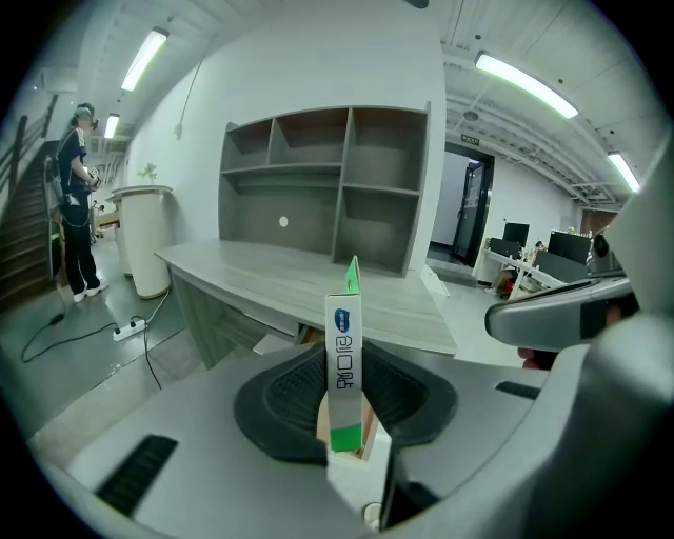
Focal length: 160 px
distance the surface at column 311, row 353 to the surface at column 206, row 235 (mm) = 1162
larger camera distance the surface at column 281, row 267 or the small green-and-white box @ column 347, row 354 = surface at column 281, row 267
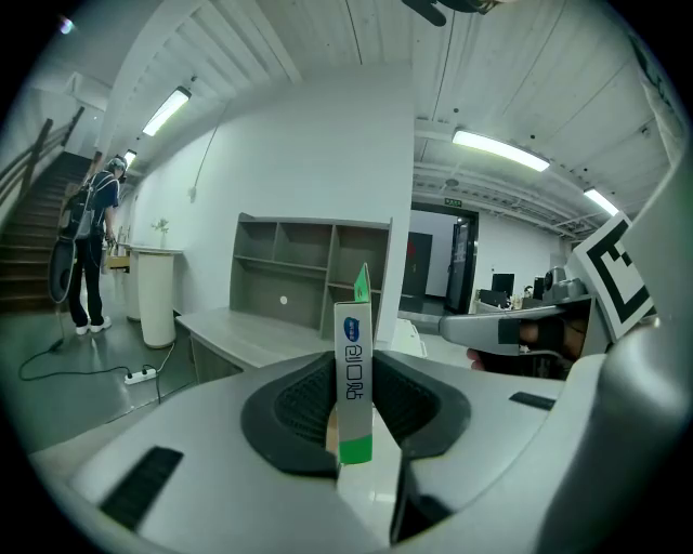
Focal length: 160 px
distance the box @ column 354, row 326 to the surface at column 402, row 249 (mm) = 729
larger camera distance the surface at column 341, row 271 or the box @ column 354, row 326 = surface at column 341, row 271
